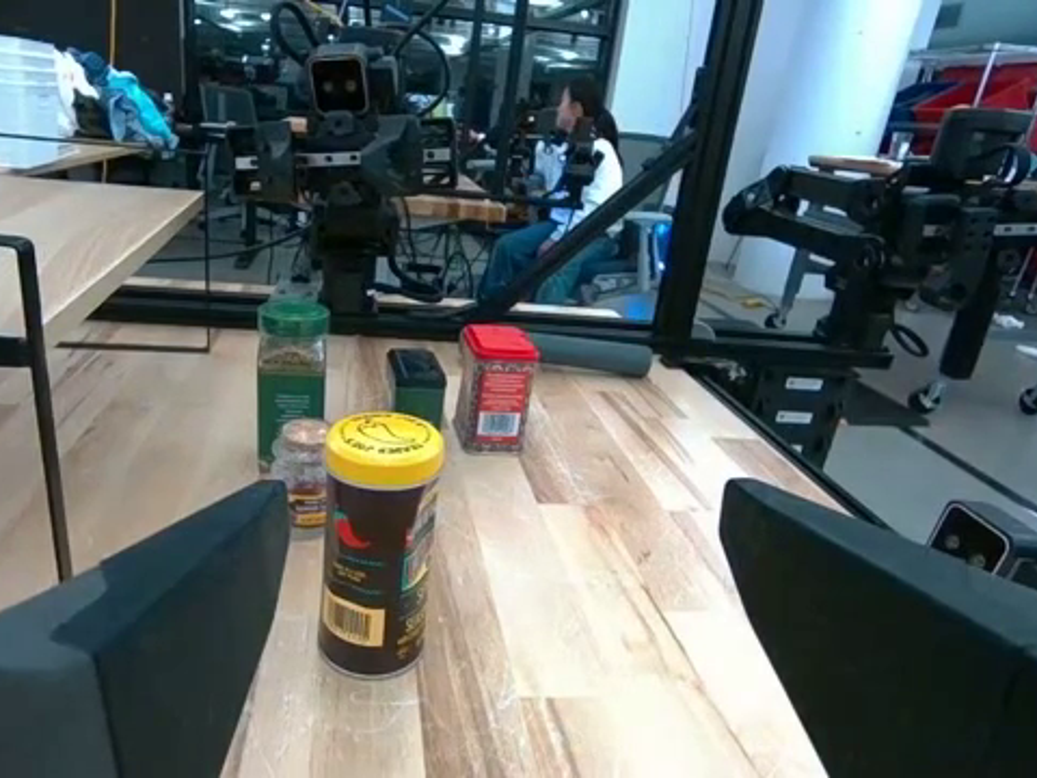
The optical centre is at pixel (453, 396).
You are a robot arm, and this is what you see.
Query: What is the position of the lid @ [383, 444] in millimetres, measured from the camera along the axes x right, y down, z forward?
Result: (-28, 20, 282)
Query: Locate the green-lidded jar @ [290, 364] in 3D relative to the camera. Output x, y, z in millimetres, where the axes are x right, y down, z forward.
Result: (-101, -20, 440)
